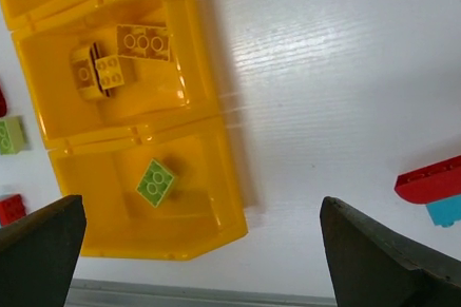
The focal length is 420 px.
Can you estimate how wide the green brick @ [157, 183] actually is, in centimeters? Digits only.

3.2

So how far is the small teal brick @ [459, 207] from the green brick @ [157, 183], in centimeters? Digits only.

27.7

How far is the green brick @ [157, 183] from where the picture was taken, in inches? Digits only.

17.3

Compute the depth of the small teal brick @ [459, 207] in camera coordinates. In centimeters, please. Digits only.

30.2

